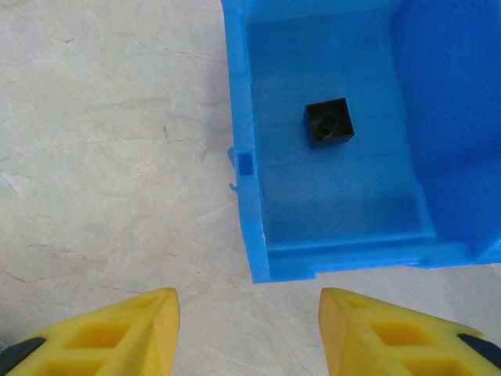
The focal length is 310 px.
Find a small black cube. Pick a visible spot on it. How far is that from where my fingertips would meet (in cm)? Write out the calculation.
Where the fingertips would meet: at (248, 305), depth ≈ 9.3 cm
Small black cube: at (327, 121), depth ≈ 24.6 cm
Ahead = object depth - fingertip depth = 24.6 - 9.3 = 15.3 cm
Right of the fingertips ≈ 6.5 cm
Down from the fingertips ≈ -8.9 cm
Straight-line distance = √(ahead² + right² + down²) = √(15.3² + 6.5² + (-8.9)²) = 18.9 cm
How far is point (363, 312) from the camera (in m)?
0.072
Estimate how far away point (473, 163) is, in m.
0.185
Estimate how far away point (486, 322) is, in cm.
23.7
